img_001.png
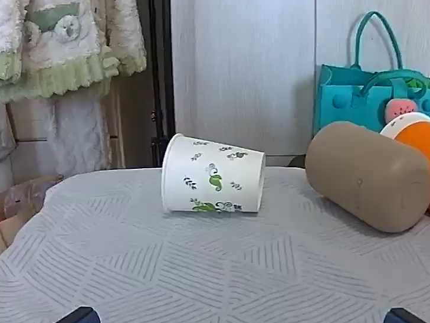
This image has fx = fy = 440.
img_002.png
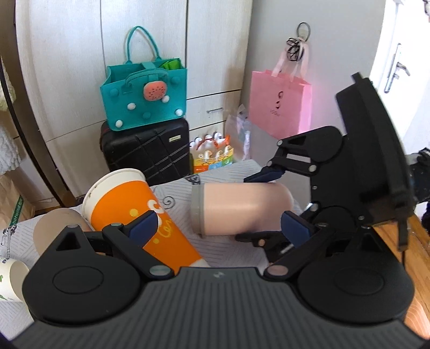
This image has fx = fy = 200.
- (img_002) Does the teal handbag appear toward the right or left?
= left
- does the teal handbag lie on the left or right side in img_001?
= right
